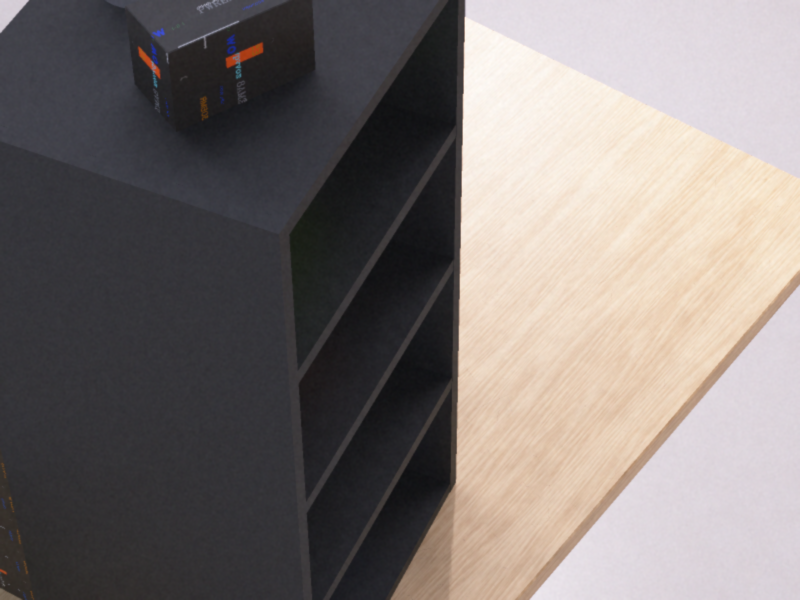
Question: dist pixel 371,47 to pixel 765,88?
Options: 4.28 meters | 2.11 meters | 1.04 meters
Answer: 2.11 meters

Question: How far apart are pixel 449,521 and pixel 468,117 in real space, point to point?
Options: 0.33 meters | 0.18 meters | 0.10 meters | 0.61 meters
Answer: 0.61 meters

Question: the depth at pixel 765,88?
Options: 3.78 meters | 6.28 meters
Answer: 3.78 meters

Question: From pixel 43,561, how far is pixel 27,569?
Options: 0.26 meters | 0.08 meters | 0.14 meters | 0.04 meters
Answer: 0.08 meters

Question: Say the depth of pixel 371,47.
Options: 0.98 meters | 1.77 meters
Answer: 1.77 meters

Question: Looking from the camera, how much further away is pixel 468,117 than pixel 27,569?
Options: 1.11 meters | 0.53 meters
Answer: 0.53 meters

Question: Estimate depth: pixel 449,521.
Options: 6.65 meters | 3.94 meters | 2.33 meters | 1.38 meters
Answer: 2.33 meters

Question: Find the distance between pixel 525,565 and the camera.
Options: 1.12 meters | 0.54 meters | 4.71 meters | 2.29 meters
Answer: 2.29 meters

